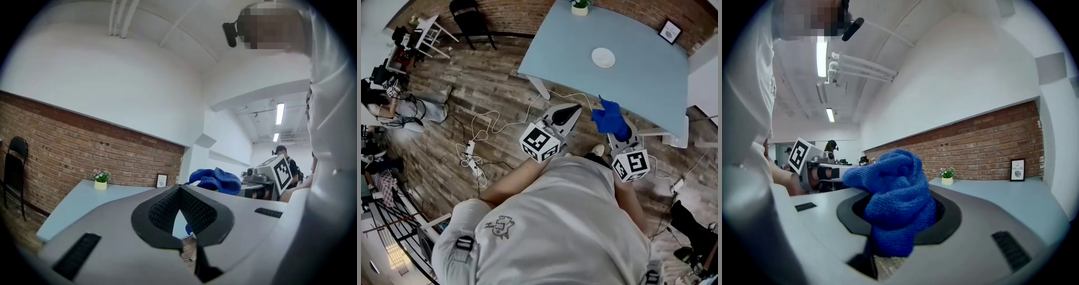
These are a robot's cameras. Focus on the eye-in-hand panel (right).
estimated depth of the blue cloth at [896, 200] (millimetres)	64
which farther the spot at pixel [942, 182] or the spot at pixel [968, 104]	spot at pixel [942, 182]
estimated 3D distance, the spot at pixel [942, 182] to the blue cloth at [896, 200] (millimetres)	1004
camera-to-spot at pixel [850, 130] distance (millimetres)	4222
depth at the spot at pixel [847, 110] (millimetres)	3148
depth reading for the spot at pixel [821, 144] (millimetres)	3258
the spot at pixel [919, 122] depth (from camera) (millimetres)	1153
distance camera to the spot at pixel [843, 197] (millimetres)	62
